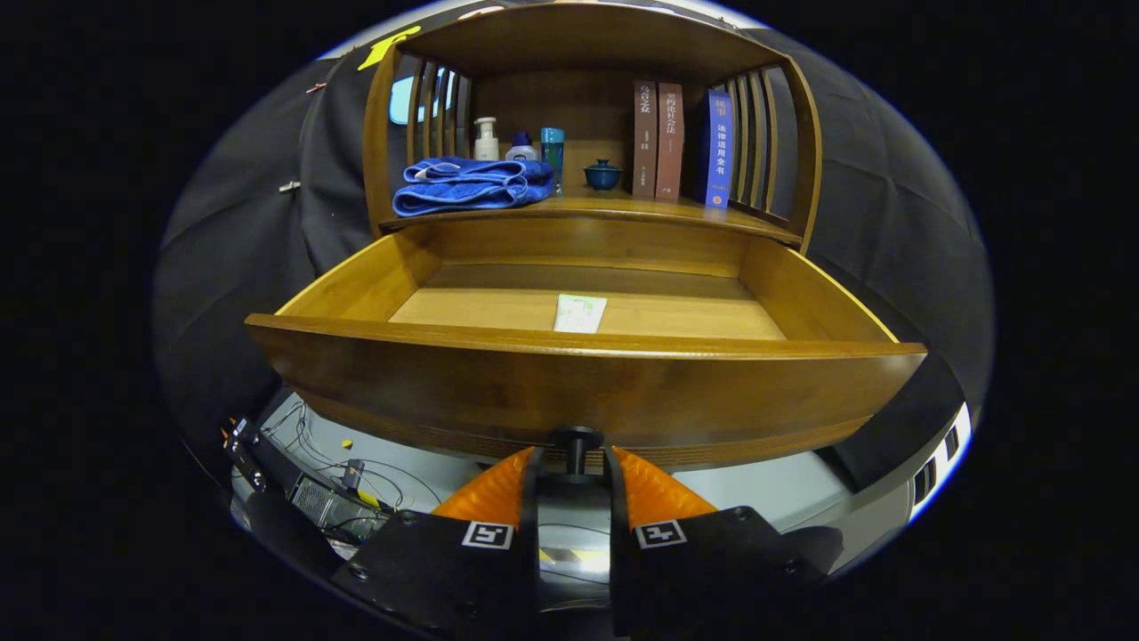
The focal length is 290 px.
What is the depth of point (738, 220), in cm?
29.8
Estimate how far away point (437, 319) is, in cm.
31.2
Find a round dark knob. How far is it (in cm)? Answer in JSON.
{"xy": [577, 439], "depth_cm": 13.8}
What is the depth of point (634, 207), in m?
0.29
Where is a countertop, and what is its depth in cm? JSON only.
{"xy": [623, 210], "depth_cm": 27.4}
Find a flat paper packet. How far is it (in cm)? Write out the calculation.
Pixel: (580, 313)
Endpoints: (556, 312), (602, 316)
Apparent span = sqrt((602 - 556)**2 + (316 - 312)**2) = 46 px
Real span ~ 4.9 cm
Distance = focal length * real span / apparent span = 290 * 4.9 / 46 = 30.9 cm
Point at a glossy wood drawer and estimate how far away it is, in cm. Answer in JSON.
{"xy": [587, 383], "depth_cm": 12.1}
